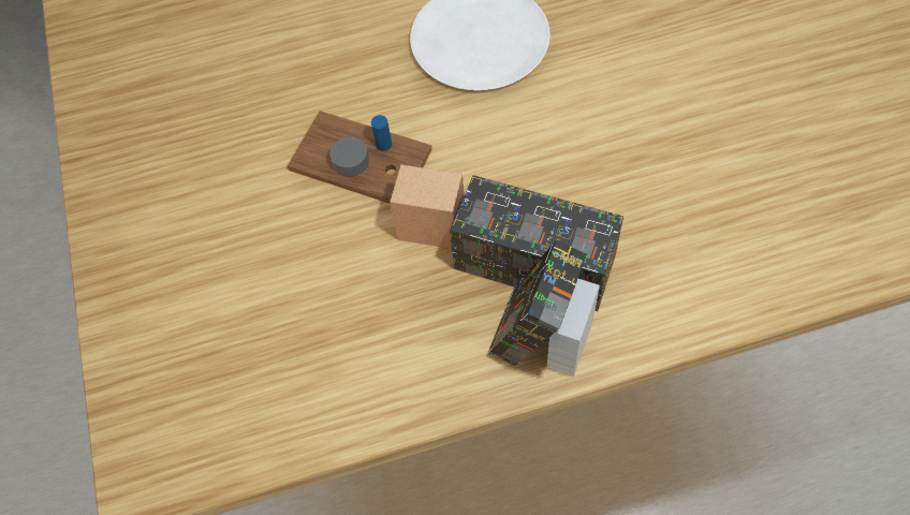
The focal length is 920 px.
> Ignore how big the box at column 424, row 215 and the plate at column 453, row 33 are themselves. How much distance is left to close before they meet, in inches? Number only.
6.8
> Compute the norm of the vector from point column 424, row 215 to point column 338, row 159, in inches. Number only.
6.2
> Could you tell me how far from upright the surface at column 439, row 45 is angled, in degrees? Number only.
90
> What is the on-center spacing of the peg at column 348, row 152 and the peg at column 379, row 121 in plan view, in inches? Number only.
1.9
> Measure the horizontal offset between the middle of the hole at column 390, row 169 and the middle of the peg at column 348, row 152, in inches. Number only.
2.1
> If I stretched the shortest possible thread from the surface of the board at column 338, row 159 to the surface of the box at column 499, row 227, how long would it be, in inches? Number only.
3.5
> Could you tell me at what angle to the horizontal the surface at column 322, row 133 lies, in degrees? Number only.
0
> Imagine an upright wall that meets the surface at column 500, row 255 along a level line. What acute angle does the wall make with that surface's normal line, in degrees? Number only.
90
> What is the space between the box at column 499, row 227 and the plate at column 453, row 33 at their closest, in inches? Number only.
7.1
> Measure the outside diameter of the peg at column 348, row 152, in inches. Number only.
1.8
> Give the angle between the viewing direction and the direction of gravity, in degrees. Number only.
29
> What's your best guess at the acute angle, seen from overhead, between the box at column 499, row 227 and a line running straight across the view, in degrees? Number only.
20
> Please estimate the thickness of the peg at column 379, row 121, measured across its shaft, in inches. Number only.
0.8
